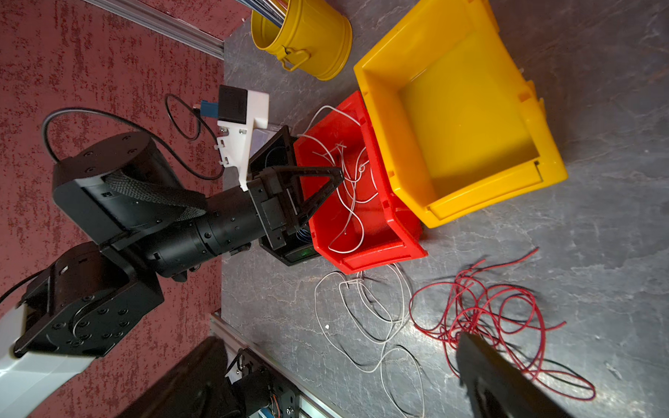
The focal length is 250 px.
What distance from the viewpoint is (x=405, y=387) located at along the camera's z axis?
0.32 metres

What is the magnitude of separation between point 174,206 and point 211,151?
1.958ft

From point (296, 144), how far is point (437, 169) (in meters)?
0.18

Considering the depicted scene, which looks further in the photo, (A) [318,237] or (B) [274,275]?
(B) [274,275]

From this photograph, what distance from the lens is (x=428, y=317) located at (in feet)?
0.99

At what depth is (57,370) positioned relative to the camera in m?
0.20

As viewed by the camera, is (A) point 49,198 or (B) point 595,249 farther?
(A) point 49,198

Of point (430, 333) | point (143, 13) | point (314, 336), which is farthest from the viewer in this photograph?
point (143, 13)

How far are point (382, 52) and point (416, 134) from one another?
96mm

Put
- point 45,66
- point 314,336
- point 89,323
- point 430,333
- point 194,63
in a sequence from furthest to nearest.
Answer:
1. point 194,63
2. point 45,66
3. point 314,336
4. point 430,333
5. point 89,323

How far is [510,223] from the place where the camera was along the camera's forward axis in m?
0.24

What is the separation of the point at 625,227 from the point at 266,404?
1.937 feet

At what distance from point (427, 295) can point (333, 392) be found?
9.39 inches

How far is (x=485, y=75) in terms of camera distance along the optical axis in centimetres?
25.5

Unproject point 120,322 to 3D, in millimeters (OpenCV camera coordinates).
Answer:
(-181, 89, 214)

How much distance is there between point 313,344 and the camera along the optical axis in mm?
441

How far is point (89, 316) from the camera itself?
0.20 metres

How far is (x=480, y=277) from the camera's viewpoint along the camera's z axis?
0.861ft

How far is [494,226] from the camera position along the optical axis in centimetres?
25.4

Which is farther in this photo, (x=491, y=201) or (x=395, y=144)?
(x=395, y=144)

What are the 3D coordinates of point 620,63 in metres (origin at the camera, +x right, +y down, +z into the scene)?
(0.226, -0.107, 0.194)

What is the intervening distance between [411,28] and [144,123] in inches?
26.16

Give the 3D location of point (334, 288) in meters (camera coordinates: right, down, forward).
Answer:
(0.000, 0.119, 0.406)
